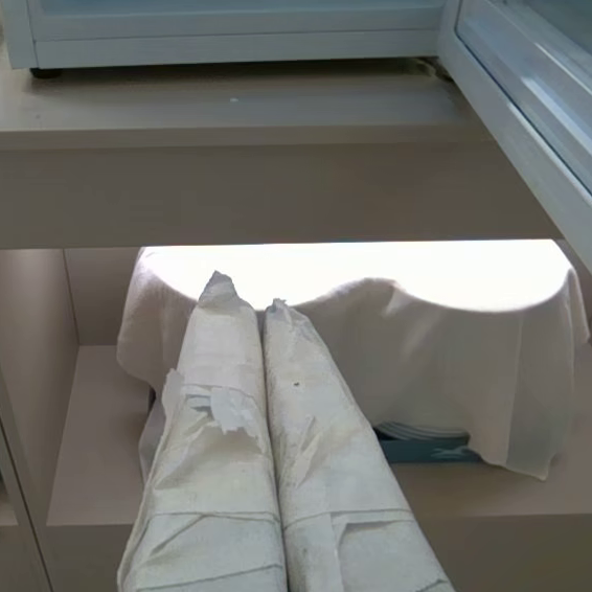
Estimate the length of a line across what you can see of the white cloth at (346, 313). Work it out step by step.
Real size: about 53.2 cm
Edges: (135, 265), (572, 365)
Size in pixels = sqrt((572 - 135)^2 + (365 - 265)^2) = 448 px
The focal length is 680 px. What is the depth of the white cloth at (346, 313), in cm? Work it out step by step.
Distance from the camera = focal length * real size / size in pixels = 680 * 53.2 / 448 = 80.8 cm
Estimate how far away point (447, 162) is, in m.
0.518
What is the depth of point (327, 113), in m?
0.508
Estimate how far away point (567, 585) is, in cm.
95.1
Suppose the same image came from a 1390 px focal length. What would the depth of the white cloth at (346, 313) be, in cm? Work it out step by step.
Distance from the camera = focal length * real size / size in pixels = 1390 * 53.2 / 448 = 165.1 cm
